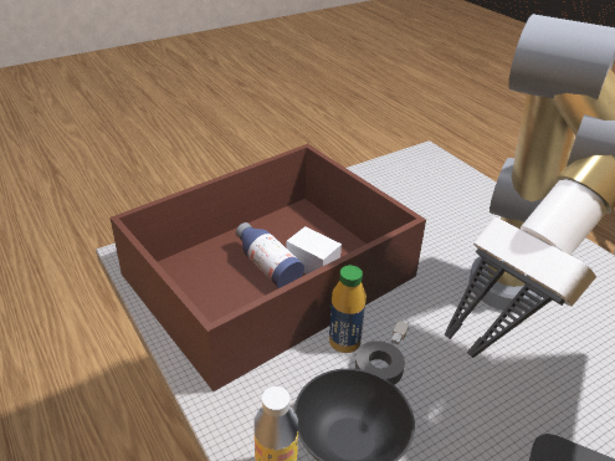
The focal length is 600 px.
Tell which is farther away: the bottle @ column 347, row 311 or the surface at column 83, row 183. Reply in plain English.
The surface at column 83, row 183, it's more distant.

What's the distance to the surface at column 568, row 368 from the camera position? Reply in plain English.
It's roughly 89.1 cm from the lens.

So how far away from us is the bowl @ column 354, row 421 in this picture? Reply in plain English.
I'd estimate 80.0 cm.

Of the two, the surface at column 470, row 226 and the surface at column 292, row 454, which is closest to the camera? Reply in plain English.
The surface at column 292, row 454, by the look of it.

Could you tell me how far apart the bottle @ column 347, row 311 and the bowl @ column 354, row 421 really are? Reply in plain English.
It comes to 14.5 cm.

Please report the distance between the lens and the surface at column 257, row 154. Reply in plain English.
It's 270.9 cm away.

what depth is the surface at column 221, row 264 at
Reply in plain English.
It's roughly 104.0 cm from the lens.

